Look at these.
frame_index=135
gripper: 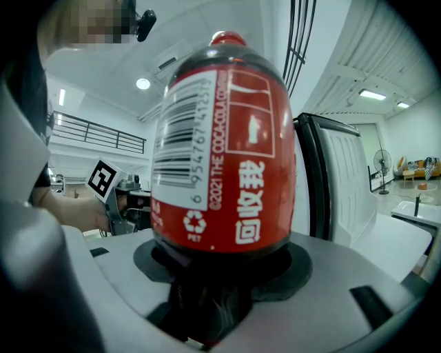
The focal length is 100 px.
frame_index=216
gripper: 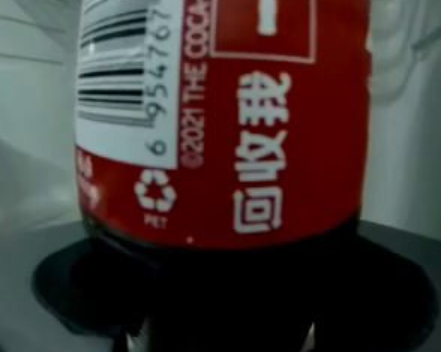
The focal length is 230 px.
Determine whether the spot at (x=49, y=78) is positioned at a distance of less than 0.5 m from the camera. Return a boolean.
true
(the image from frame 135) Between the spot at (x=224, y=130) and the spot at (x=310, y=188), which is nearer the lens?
the spot at (x=224, y=130)
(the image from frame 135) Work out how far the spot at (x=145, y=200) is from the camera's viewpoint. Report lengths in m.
0.165 m
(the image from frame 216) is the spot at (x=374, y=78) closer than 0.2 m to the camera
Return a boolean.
true
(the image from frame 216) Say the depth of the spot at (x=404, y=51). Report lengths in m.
0.100 m
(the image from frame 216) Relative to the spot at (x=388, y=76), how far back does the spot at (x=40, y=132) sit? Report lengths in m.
0.108 m
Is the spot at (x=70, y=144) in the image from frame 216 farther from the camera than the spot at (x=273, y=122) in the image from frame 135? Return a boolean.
true
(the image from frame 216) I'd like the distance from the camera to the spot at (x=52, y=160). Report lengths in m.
0.249 m
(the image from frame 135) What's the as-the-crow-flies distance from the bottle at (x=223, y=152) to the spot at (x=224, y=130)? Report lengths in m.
0.011 m
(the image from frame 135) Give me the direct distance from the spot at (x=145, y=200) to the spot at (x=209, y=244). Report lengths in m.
0.182 m
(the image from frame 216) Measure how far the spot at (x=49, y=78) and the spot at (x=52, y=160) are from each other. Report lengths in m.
0.100 m
